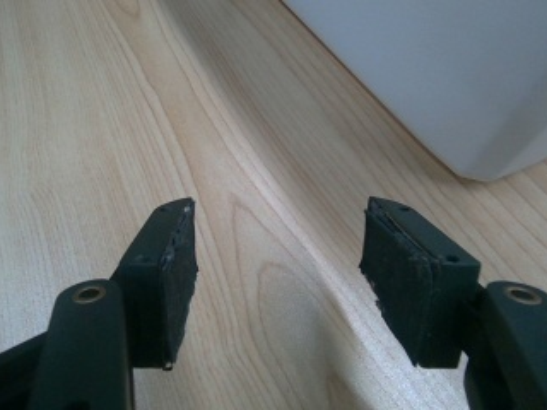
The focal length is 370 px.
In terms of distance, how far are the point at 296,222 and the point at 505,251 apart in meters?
0.077

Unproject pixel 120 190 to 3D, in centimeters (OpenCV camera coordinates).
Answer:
(-6.6, -0.6, 15.5)

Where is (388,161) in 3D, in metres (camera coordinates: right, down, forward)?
(0.049, -0.018, 0.161)

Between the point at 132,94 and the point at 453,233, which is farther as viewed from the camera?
the point at 132,94

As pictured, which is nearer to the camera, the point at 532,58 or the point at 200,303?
the point at 532,58

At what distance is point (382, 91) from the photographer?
16.7cm

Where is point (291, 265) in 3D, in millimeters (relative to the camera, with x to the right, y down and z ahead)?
(6, 23, 139)

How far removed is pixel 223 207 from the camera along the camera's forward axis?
151 mm

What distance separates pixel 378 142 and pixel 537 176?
63 mm

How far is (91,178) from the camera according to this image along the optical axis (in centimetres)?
15.8

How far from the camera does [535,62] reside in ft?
0.342

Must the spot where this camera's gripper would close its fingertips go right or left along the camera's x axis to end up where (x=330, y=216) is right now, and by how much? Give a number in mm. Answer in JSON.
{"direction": "right", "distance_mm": 21}

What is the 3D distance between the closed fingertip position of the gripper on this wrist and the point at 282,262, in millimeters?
31

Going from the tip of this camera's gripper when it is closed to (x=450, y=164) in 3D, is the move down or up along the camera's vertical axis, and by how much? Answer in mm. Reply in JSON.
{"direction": "up", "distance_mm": 22}

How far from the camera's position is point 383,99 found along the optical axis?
16.9 centimetres

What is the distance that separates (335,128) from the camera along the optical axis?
0.557ft

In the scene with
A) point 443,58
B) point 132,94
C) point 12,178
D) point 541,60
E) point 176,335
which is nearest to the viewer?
point 176,335

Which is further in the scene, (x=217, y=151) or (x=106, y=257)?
(x=217, y=151)

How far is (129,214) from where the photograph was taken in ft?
0.490

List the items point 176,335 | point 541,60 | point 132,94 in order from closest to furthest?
point 176,335, point 541,60, point 132,94

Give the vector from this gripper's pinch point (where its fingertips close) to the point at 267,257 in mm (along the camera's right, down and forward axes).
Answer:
(-4, 13, 28)

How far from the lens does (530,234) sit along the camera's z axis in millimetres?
144

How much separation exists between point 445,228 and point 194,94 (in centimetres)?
12.7

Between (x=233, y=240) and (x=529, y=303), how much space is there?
0.320 ft

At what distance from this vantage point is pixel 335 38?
0.180m

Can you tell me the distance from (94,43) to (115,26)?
0.055 feet
